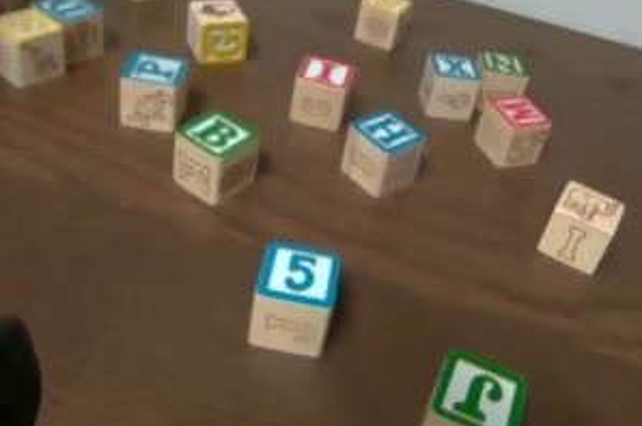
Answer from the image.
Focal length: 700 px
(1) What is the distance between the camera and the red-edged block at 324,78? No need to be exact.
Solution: It's roughly 40 cm from the lens.
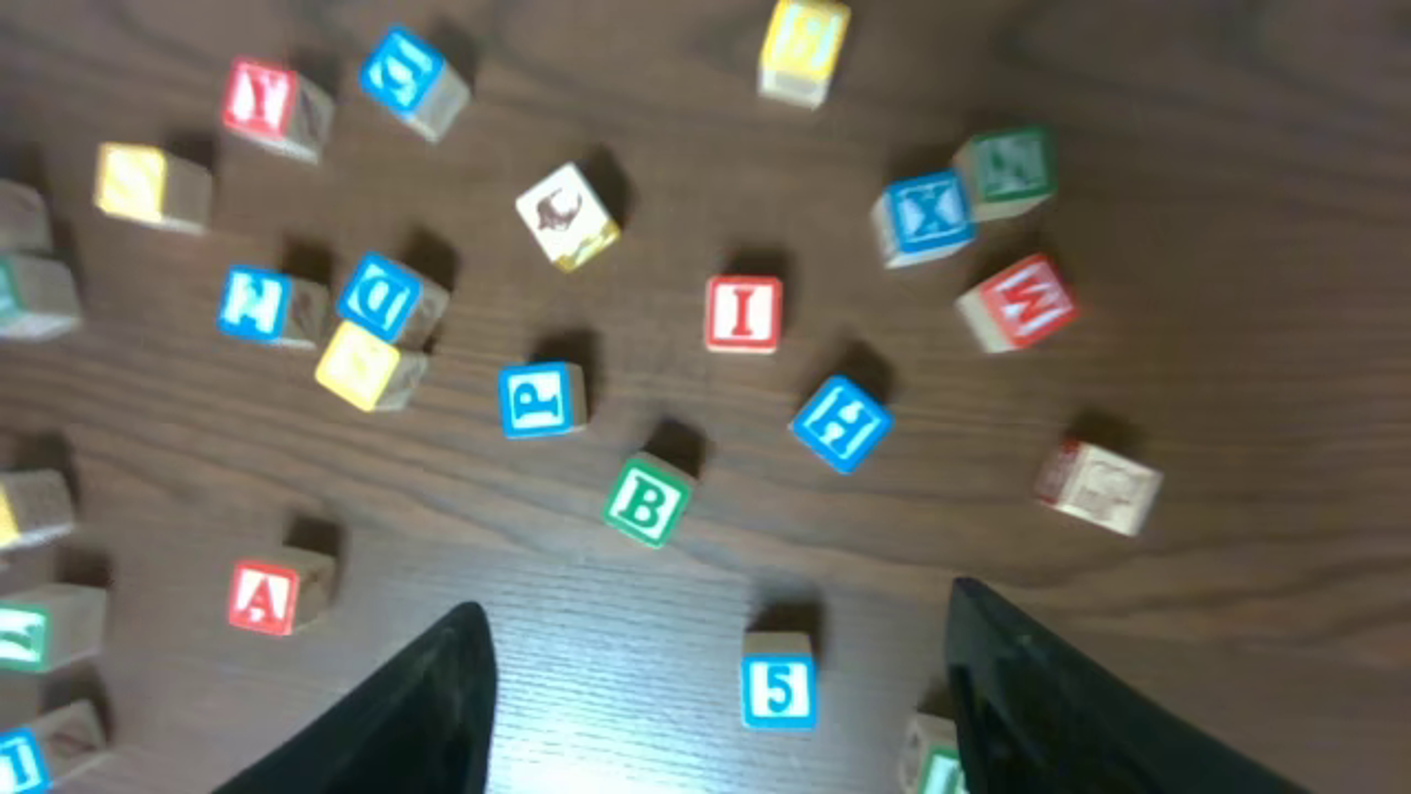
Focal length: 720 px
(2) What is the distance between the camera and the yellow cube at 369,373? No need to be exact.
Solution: It's roughly 31 cm from the lens.
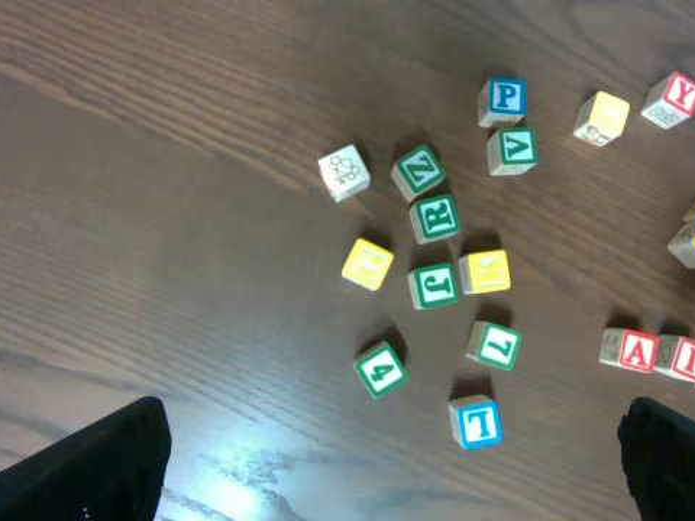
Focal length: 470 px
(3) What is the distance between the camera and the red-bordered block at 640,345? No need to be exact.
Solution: It's roughly 37 cm from the lens.
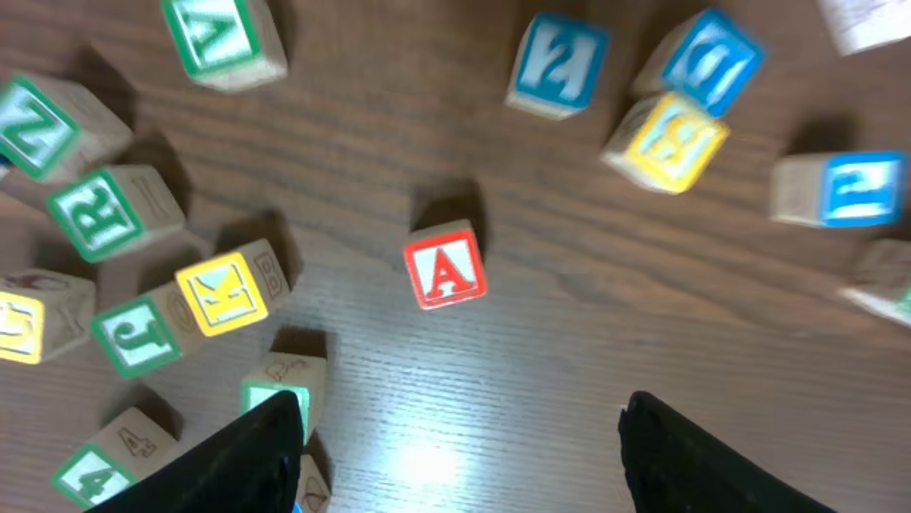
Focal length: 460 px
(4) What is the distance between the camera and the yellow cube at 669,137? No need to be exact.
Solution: It's roughly 18 cm from the lens.
